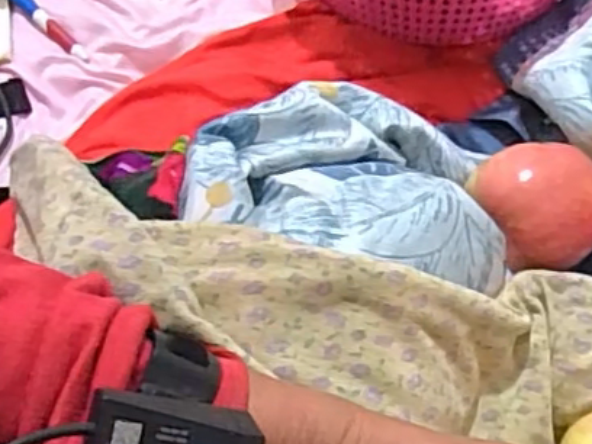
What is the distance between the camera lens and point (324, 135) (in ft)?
1.80

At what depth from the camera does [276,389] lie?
1.322 ft

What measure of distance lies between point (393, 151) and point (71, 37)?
0.988ft

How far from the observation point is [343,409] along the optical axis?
400 mm

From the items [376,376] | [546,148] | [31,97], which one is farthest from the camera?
[31,97]

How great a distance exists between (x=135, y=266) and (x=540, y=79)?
1.173ft

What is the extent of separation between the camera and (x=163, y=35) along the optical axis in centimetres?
71.5

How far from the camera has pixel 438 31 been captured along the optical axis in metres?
0.71

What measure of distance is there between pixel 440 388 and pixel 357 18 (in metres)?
0.37

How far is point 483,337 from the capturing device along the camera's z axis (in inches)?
19.60

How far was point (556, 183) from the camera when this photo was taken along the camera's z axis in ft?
1.81

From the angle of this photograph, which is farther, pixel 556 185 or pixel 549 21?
pixel 549 21

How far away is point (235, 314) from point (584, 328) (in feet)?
0.79

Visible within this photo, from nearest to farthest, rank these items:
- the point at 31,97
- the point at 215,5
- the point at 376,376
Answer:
the point at 376,376
the point at 31,97
the point at 215,5

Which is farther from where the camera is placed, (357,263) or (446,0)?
(446,0)

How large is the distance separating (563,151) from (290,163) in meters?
0.19

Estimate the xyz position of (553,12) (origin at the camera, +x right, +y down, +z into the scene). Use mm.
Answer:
(230, -187, 746)

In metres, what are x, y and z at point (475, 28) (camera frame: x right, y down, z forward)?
(0.149, -0.162, 0.697)

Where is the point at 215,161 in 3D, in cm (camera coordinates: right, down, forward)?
(-4.7, -3.5, 48.5)

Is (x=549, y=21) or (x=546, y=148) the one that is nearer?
(x=546, y=148)

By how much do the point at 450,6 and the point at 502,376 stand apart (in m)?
0.32

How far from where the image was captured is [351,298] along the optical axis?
0.46m

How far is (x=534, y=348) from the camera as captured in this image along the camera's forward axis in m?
0.53
